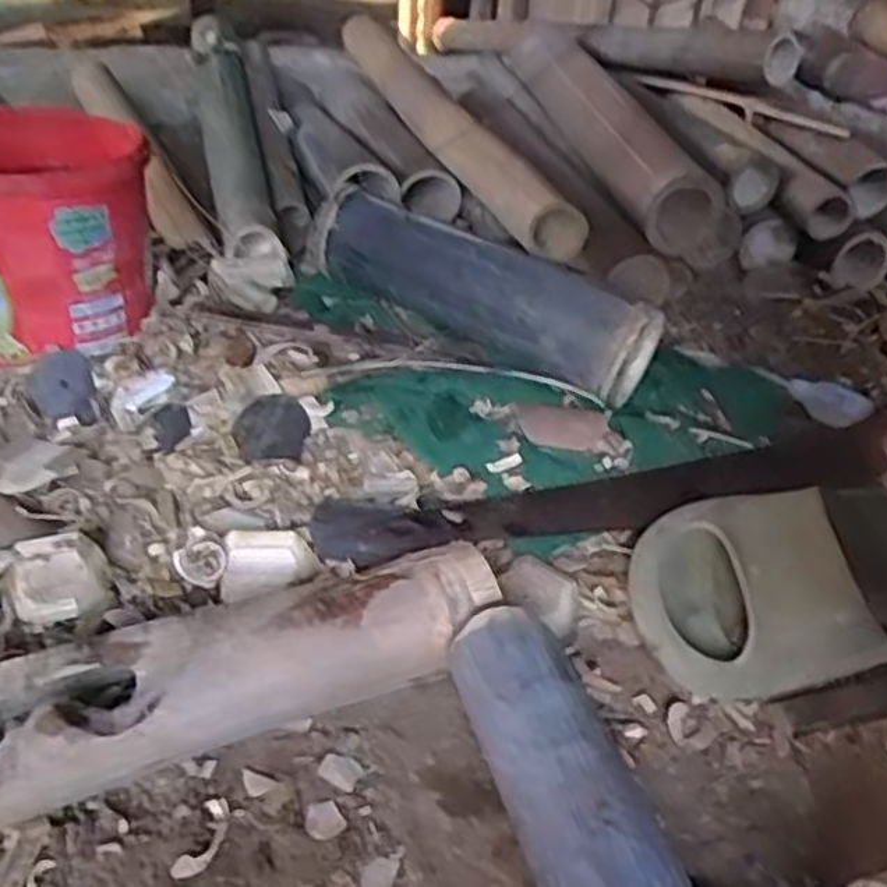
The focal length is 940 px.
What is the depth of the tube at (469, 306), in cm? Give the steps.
Opposite edges: (317, 224), (650, 361)
True size ~ 27.9 cm
Size in pixels = sqrt((650 - 317)**2 + (361 - 224)**2) = 360 px
Distance from the camera = focal length * true size / size in pixels = 940 * 27.9 / 360 = 72.8 cm
